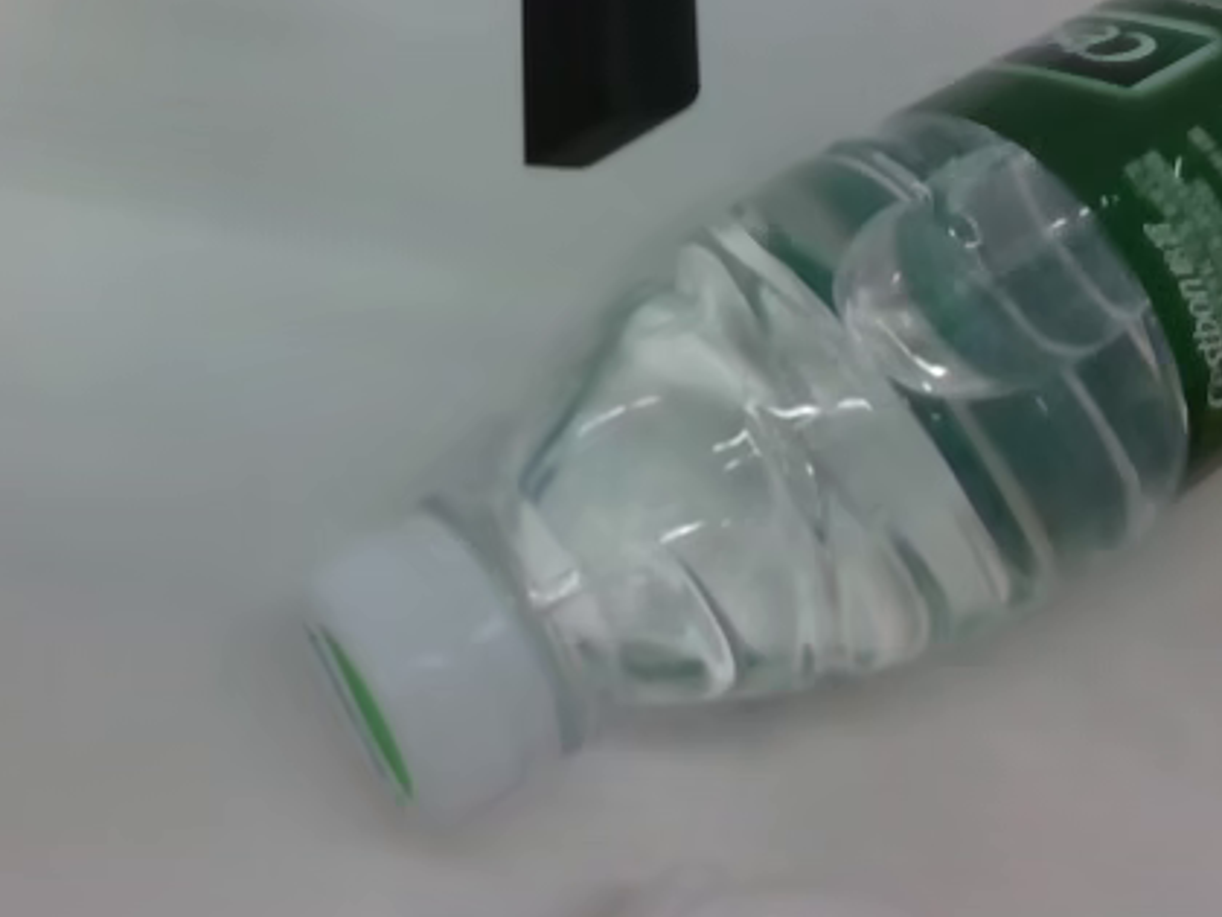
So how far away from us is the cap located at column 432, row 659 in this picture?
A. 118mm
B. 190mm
B. 190mm
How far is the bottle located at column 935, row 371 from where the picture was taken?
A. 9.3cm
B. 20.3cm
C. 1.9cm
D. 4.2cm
B. 20.3cm
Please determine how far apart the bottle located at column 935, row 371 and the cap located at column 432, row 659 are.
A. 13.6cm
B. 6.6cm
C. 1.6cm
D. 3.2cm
B. 6.6cm
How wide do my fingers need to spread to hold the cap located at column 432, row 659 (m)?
0.023m
